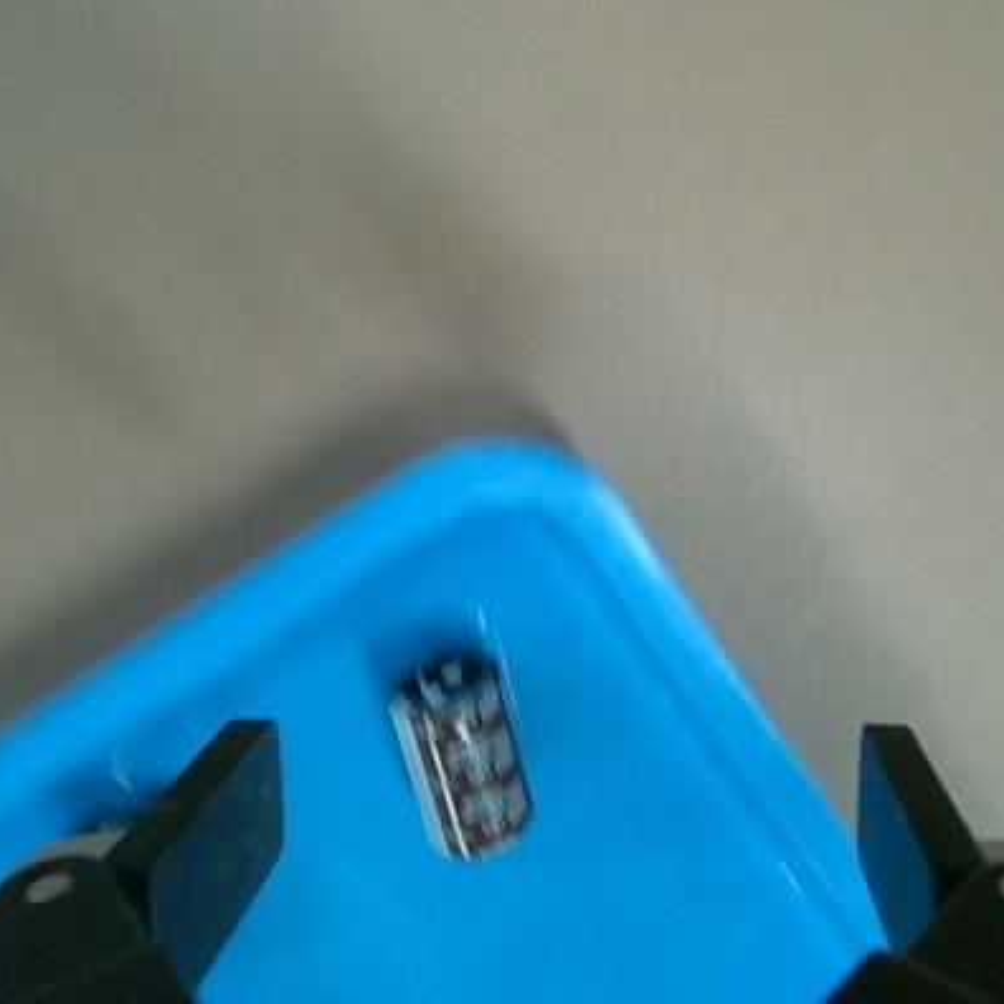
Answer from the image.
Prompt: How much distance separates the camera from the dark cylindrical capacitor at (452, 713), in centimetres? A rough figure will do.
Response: 25 centimetres

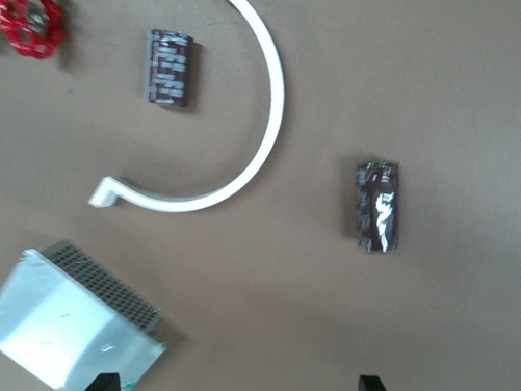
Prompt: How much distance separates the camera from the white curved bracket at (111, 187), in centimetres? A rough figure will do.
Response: 30 centimetres

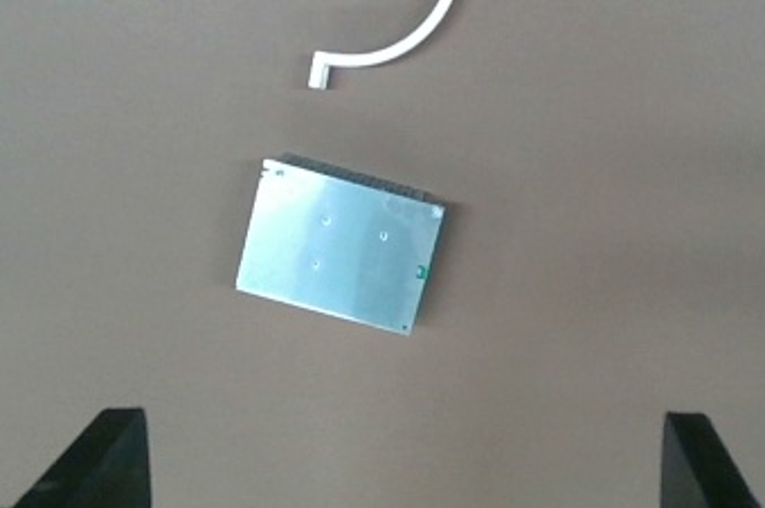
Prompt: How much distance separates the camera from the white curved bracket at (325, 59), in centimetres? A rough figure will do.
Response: 61 centimetres

